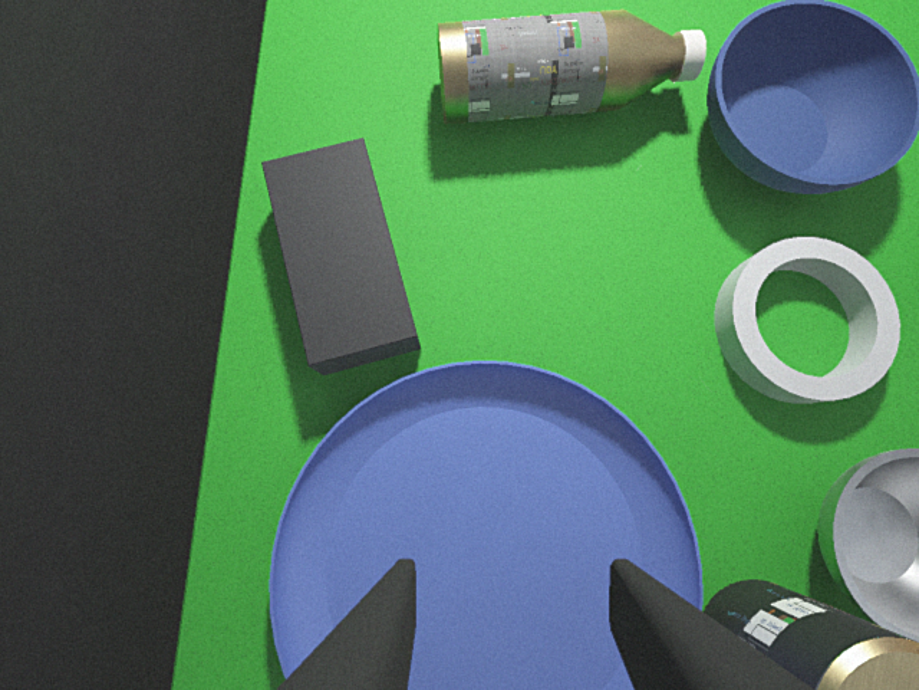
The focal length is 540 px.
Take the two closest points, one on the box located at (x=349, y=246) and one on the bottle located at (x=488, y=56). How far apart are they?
5.5 cm
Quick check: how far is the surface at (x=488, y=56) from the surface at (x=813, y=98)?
24.2 cm
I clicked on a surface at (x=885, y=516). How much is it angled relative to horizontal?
0 deg
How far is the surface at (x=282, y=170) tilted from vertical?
90 deg
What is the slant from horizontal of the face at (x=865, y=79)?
59 deg
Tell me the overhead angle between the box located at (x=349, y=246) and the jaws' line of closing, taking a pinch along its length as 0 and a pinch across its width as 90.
74 deg
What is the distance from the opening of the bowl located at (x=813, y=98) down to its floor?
4.3 cm
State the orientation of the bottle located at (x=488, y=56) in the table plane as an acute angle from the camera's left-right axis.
6 deg
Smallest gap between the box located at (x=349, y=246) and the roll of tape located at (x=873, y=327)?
19.3 cm
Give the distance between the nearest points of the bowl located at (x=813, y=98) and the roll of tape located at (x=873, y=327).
2.7 cm
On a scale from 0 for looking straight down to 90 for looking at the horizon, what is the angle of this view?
11 deg
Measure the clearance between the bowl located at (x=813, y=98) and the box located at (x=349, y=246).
21.8 cm
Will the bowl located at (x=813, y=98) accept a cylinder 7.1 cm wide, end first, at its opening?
yes
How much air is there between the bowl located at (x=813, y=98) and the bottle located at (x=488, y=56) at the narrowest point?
0.6 cm
